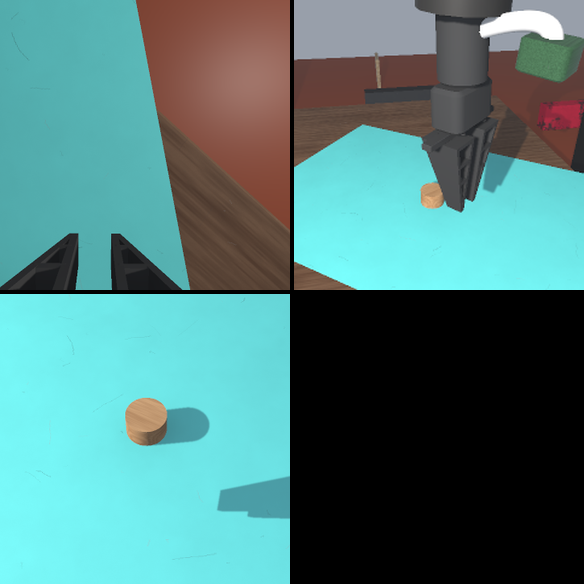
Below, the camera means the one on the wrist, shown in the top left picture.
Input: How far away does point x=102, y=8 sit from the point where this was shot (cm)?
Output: about 25.4 cm
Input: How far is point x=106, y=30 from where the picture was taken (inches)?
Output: about 10.1 in
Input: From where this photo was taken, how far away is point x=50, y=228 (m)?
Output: about 0.267 m
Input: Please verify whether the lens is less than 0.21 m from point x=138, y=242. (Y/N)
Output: N
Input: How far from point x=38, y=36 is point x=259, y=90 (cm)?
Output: about 99.9 cm
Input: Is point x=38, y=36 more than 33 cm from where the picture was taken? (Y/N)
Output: N
